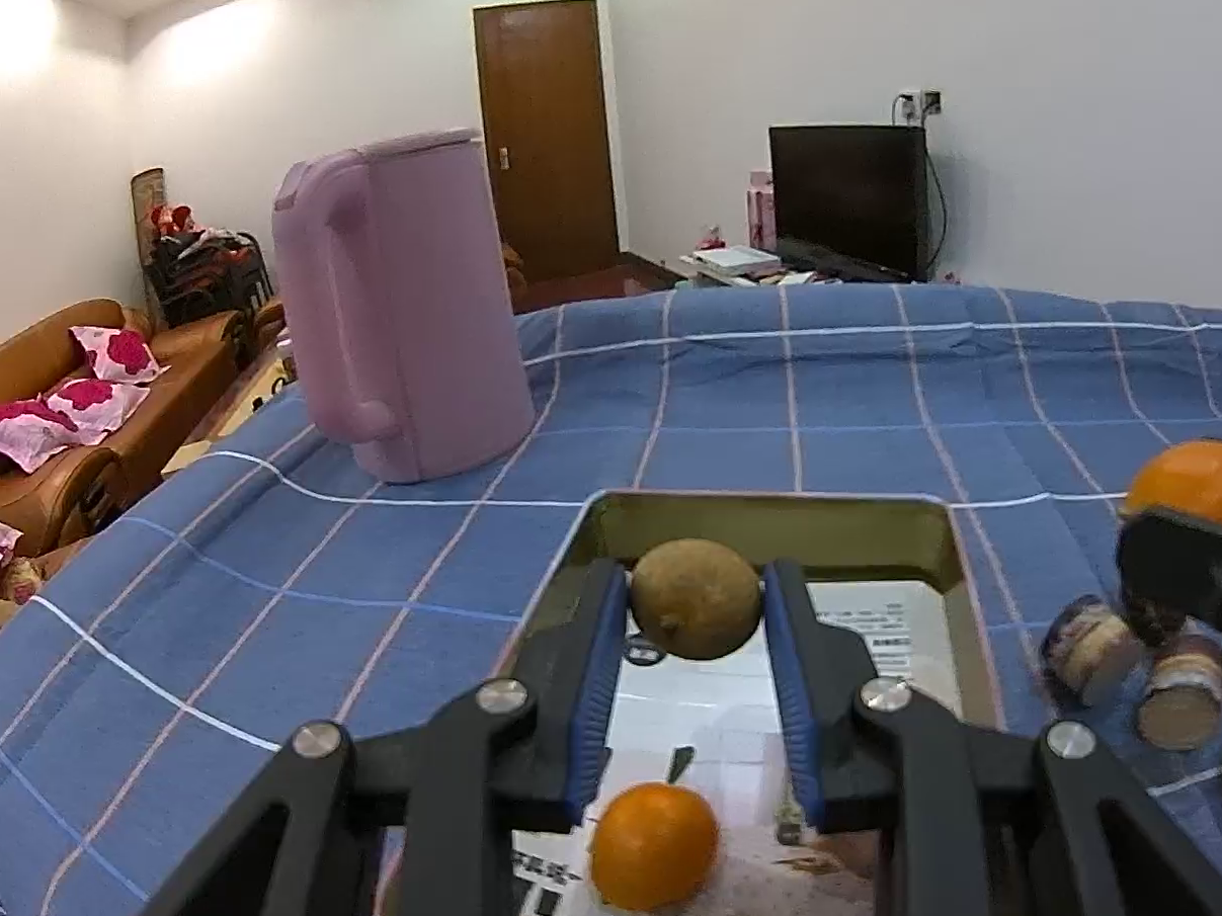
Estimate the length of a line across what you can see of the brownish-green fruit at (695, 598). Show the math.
Real size ≈ 2.4 cm
Edges: (695, 538), (695, 659)
Apparent size = 659 - 538 = 121 px
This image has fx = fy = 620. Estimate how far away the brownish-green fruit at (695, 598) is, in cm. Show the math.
Distance = focal length · real size / apparent size = 620 · 2.4 / 121 = 12.3 cm
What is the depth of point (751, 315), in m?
0.461
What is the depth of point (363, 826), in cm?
6.1
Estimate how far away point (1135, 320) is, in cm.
40.9
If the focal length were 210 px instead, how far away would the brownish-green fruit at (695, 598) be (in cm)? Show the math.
Distance = focal length · real size / apparent size = 210 · 2.4 / 121 = 4.2 cm
